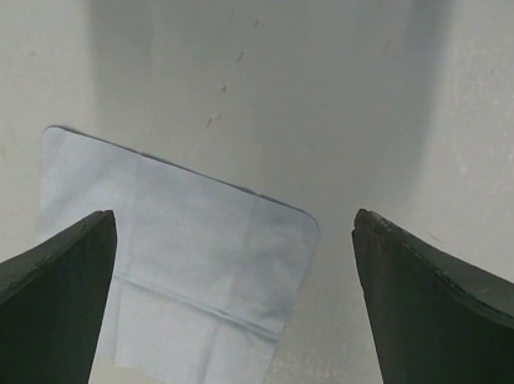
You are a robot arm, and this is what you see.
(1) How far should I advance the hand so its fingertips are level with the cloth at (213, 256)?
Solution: To be level with the cloth at (213, 256), the gripper must still advance 2.6 cm.
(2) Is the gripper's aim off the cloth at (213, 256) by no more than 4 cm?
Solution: No.
